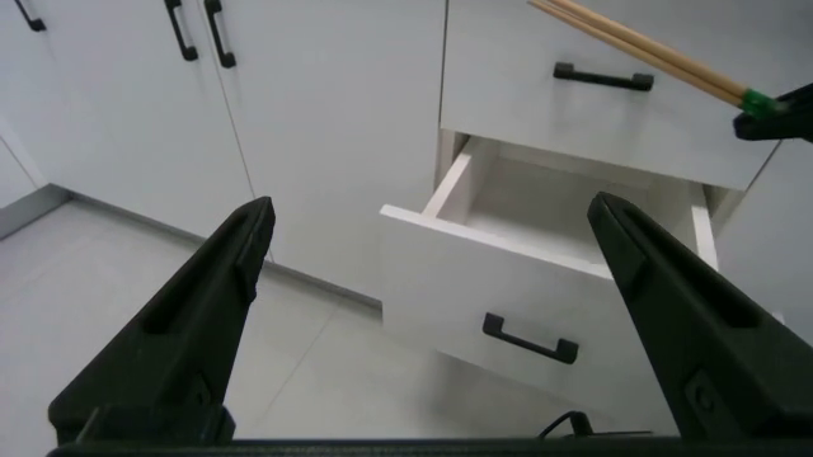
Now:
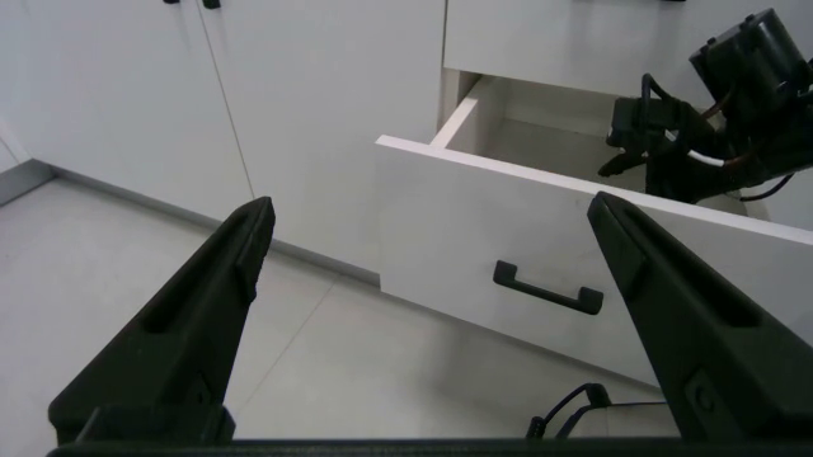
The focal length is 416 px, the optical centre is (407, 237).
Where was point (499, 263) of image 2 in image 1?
[488, 315]
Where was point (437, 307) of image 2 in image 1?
[434, 347]
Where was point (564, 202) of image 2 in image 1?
[546, 272]
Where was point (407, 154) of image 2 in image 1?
[407, 224]
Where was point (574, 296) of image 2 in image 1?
[553, 347]
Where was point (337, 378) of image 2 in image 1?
[341, 400]
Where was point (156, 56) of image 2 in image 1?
[174, 101]
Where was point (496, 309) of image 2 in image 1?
[485, 352]
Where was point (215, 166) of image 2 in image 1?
[226, 199]
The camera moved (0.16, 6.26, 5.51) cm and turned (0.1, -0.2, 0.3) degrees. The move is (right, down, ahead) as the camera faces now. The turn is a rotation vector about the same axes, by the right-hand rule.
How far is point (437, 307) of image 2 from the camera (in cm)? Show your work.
Match in image 1: (434, 347)
Lens distortion: small
Corrected for the turn = (434, 347) rotated by (-0.1, 0.2, -0.3) degrees = (436, 348)
Shift in y = 348 - 307 = 41 px
Pixels from centre = 348 - 237 = 111 px
Depth = (focal length * move down - pixels from centre * move ahead) / shift = (416 * 6.26 - 111 * 5.51) / 41 = (2604.16 - 611.61) / 41 = 1992.55 / 41 = 48.6 cm
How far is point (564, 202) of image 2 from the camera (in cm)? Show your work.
Match in image 1: (546, 272)
Lens distortion: small
Corrected for the turn = (546, 272) rotated by (-0.1, 0.2, -0.3) degrees = (548, 272)
Shift in y = 272 - 202 = 70 px
Pixels from centre = 272 - 237 = 35 px
Depth = (focal length * move down - pixels from centre * move ahead) / shift = (416 * 6.26 - 35 * 5.51) / 70 = (2604.16 - 192.85) / 70 = 2411.31 / 70 = 34.4 cm
